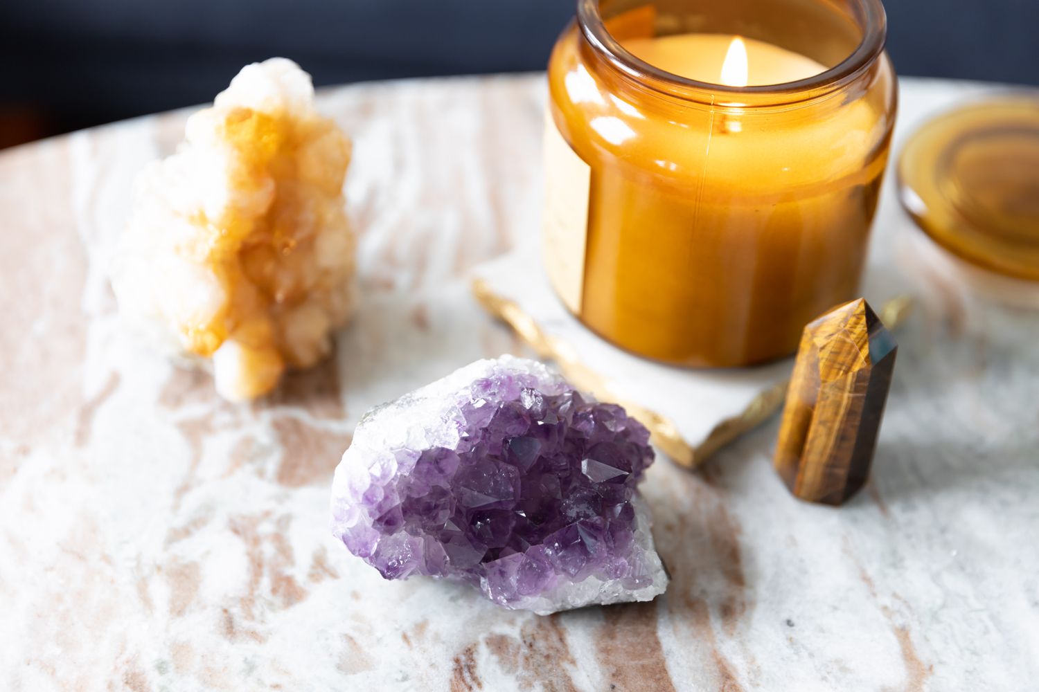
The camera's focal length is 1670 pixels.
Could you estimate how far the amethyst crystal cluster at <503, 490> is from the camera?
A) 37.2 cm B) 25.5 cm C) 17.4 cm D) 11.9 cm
A
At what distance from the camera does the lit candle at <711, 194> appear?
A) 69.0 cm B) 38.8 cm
B
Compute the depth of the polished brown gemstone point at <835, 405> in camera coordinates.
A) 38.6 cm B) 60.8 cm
A
